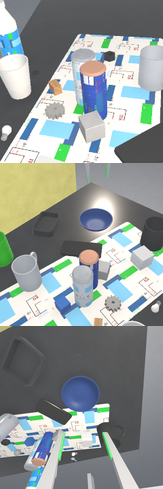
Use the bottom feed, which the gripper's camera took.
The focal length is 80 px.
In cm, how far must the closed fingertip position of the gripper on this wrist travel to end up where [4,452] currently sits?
61.7

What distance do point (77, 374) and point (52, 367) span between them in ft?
0.278

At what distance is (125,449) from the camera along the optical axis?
1.607 feet

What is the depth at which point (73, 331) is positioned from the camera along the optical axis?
0.704 ft

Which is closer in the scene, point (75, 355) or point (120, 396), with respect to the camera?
point (75, 355)

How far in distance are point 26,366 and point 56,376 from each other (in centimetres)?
9.3

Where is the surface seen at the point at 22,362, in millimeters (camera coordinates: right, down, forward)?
(-182, -140, 245)

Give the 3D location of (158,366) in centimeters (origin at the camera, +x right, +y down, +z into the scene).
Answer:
(92.2, -48.4, 93.9)

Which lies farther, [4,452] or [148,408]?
[148,408]

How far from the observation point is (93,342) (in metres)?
0.227

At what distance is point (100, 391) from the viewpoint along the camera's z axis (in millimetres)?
300

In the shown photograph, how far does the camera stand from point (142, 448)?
68.63 inches

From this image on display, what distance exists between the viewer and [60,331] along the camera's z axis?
8.41 inches

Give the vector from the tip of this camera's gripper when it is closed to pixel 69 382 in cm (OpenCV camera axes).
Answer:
(-4.3, -12.5, 13.3)

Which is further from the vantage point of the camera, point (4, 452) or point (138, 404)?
point (4, 452)

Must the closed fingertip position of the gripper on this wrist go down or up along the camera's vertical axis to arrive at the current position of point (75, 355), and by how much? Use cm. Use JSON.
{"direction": "up", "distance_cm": 20.2}

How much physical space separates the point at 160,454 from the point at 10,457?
9.299 feet

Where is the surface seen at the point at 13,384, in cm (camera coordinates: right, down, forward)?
(-24.0, -8.2, 27.9)

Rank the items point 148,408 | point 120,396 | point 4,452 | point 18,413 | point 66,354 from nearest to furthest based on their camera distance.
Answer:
point 66,354
point 120,396
point 18,413
point 4,452
point 148,408

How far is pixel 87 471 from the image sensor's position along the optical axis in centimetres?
224.9

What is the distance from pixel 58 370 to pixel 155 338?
115.7 cm

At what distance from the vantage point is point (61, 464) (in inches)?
22.10

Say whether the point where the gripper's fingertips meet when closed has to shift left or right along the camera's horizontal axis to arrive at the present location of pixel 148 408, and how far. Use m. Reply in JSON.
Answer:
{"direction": "right", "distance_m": 1.053}

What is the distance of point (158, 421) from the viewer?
1.369 metres

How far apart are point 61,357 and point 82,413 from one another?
21.8 cm

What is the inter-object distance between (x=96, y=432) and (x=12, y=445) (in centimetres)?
47.4

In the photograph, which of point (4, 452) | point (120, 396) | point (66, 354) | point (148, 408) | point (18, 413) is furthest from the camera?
point (148, 408)
